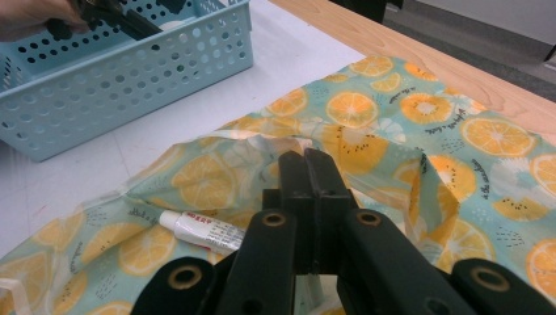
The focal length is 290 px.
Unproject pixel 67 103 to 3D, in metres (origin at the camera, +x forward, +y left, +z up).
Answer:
(0.271, 0.201, 0.052)

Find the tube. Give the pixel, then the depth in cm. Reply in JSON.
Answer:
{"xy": [203, 230], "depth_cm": 20.7}

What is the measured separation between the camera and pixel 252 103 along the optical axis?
1.058 ft

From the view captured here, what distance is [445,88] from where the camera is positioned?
290 mm

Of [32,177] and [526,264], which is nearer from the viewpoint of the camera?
[526,264]

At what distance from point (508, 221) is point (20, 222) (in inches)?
15.88

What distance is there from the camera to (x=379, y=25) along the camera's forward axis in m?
0.429

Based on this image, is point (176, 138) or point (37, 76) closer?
point (176, 138)

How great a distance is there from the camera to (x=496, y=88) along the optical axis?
0.318m

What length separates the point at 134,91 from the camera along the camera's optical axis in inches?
11.76

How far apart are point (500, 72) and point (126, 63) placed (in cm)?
150.1

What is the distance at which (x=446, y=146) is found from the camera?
0.243m

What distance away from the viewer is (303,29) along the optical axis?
1.341 feet

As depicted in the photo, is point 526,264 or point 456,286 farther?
point 526,264

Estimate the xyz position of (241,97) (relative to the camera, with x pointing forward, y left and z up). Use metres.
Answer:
(0.330, 0.041, 0.068)

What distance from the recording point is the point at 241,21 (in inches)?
12.17

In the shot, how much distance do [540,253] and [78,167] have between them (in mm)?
398

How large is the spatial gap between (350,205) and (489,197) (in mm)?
195

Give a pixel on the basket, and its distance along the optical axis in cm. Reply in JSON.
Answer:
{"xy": [133, 59], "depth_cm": 27.5}
